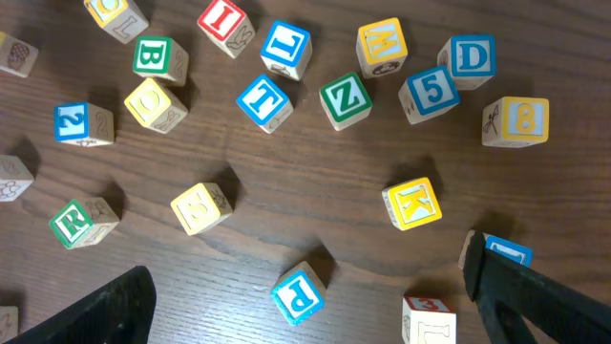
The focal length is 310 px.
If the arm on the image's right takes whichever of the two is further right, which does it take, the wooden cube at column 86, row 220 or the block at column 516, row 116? the block
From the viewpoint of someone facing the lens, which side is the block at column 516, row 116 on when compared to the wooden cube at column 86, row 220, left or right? left
